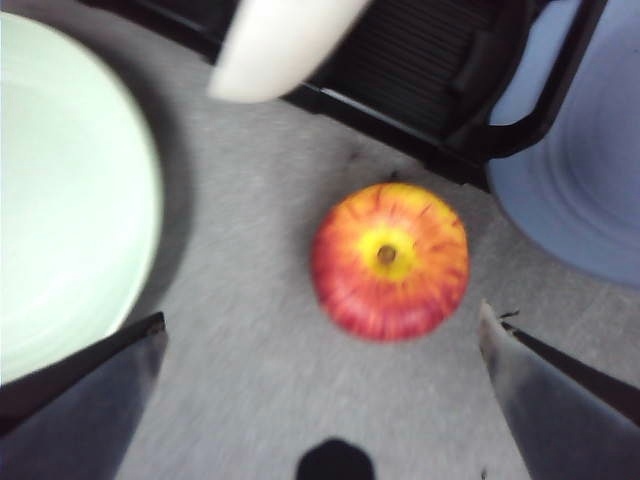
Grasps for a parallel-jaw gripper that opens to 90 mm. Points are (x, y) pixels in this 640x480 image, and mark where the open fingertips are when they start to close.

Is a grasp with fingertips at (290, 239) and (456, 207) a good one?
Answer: Yes

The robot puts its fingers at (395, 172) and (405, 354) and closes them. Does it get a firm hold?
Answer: Yes

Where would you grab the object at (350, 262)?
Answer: [[359, 171], [401, 358]]

